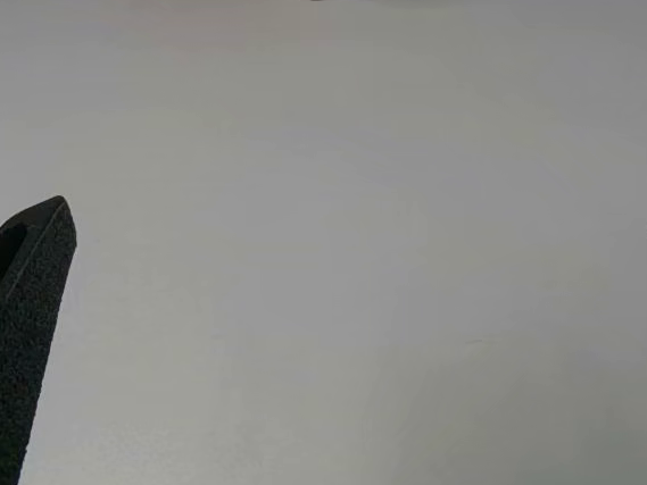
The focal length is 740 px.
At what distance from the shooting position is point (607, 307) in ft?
0.888

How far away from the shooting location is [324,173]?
0.337 m

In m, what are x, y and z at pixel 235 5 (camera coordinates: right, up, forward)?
(-0.055, 0.148, 0.457)

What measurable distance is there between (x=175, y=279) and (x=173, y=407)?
0.198 feet

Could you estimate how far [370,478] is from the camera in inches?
9.12

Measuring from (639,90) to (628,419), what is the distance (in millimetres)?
188

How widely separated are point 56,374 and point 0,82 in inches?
8.74

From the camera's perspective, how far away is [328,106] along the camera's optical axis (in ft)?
1.226

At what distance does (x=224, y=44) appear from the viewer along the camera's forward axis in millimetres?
424

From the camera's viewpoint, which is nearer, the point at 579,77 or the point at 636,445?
the point at 636,445

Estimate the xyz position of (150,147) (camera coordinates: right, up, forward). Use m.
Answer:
(-0.086, 0.047, 0.362)

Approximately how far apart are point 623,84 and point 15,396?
13.59 inches

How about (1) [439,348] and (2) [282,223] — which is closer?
(1) [439,348]

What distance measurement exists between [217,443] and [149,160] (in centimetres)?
16.1

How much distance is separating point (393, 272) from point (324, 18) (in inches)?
8.08

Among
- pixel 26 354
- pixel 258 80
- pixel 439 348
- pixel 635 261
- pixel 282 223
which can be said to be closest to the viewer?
pixel 26 354

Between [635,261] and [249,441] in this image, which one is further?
[635,261]

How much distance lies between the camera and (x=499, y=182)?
1.060 ft

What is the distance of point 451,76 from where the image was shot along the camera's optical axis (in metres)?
0.382

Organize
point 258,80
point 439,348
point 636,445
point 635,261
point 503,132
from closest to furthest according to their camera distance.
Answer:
point 636,445, point 439,348, point 635,261, point 503,132, point 258,80

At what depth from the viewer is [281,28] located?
0.431 metres

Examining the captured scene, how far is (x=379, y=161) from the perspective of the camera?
1.111ft

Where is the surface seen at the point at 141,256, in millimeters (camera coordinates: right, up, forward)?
(-77, -6, 310)
